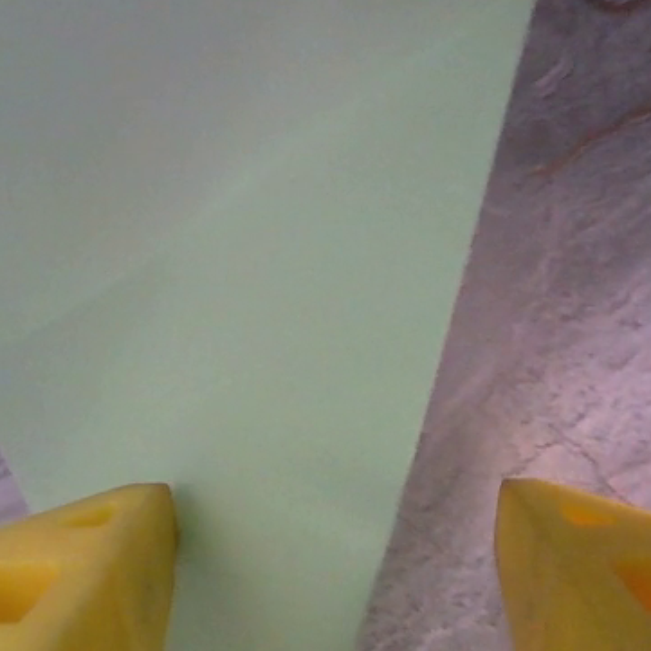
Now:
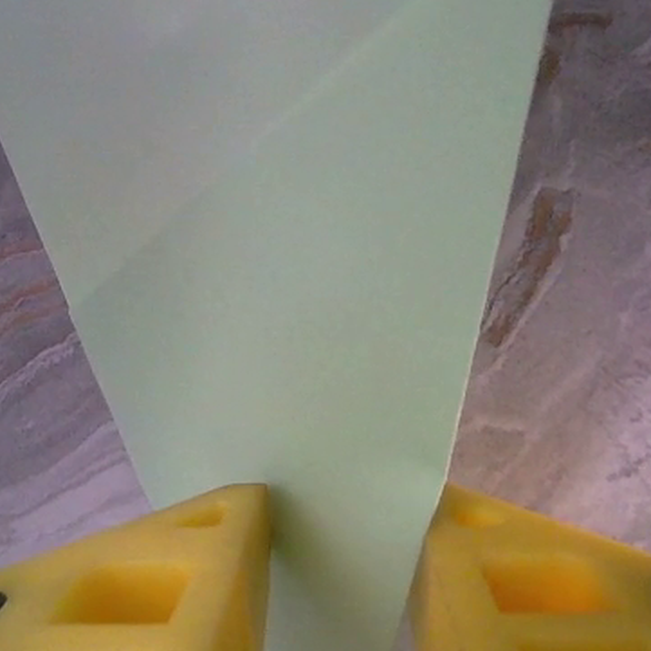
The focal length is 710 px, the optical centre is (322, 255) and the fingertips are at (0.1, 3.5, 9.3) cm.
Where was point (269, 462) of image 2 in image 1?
[176, 468]
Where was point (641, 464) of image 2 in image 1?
[529, 462]
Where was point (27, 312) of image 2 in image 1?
out of view
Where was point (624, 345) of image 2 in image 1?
[518, 353]
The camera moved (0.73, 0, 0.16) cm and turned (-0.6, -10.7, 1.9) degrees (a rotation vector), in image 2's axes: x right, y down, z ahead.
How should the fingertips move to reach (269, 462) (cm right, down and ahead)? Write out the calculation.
In image 1: (176, 468)
Lens distortion: small
Without the rotation = (176, 468) rotated by (0.6, 10.7, -1.9) degrees = (318, 458)
Shift in x = 318 − 269 = 49 px
Pixels from centre = 318 − 322 = -4 px
Depth = (focal length × move right − pixels from centre × move ahead) ÷ shift = (710 × 0.73 − (-4) × 0.16) ÷ 49 = (518.3 − (-0.64)) ÷ 49 = 518.94 ÷ 49 = 10.6 cm
Right of the camera = (x − centre x) × depth ÷ focal length = (269 − 322) × 10.6 ÷ 710 = -0.8 cm
Down from the camera = (y − centre y) × depth ÷ focal length = (462 − 255) × 10.6 ÷ 710 = 3.1 cm
Offset = (right, down, depth) − fingertips = (-0.8, 3.1, 10.6) − (0.1, 3.5, 9.3) = (-0.9, -0.4, 1.3) cm
Would the fingertips close on that exact spot? maybe
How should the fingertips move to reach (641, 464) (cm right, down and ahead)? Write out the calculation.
In image 1: (529, 462)
Lens distortion: small
Without the rotation = (529, 462) rotated by (0.6, 10.7, -1.9) degrees = (690, 460)
Shift in x = 690 − 641 = 49 px
Pixels from centre = 690 − 322 = 368 px
Depth = (focal length × move right − pixels from centre × move ahead) ÷ shift = (710 × 0.73 − 368 × 0.16) ÷ 49 = (518.3 − 58.88) ÷ 49 = 459.42 ÷ 49 = 9.4 cm
Right of the camera = (x − centre x) × depth ÷ focal length = (641 − 322) × 9.4 ÷ 710 = 4.2 cm
Down from the camera = (y − centre y) × depth ÷ focal length = (464 − 255) × 9.4 ÷ 710 = 2.8 cm
Offset = (right, down, depth) − fingertips = (4.2, 2.8, 9.4) − (0.1, 3.5, 9.3) = (4.1, -0.7, 0.1) cm
Would the fingertips close on that exact spot? maybe
